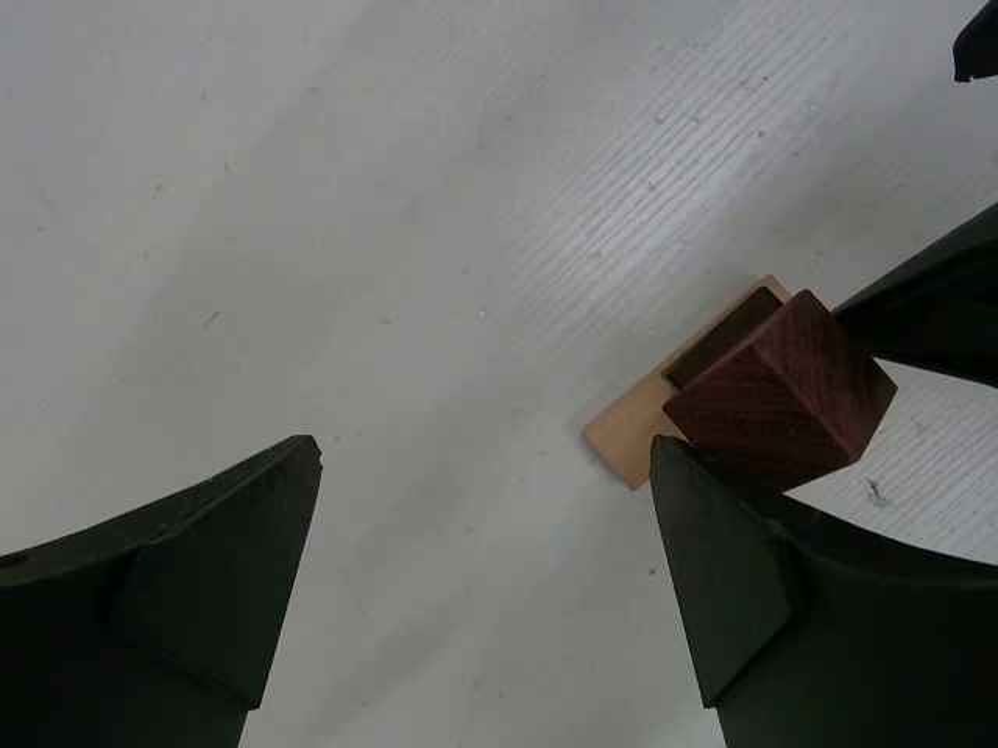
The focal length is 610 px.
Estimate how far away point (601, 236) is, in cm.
24.0
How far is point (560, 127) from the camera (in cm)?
24.2
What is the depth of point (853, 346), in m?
0.125
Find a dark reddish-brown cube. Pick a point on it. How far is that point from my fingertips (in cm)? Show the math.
Where the fingertips would meet: pixel (479, 449), depth: about 14.9 cm
Dark reddish-brown cube: pixel (788, 409), depth: about 11.6 cm
Forward = object depth - fingertip depth = 11.6 - 14.9 = -3.3 cm
Right of the fingertips: about 6.0 cm
Down from the fingertips: about -1.1 cm
Straight-line distance = sqrt(forward^2 + right^2 + down^2) = sqrt((-3.3)^2 + 6.0^2 + (-1.1)^2) = 6.9 cm
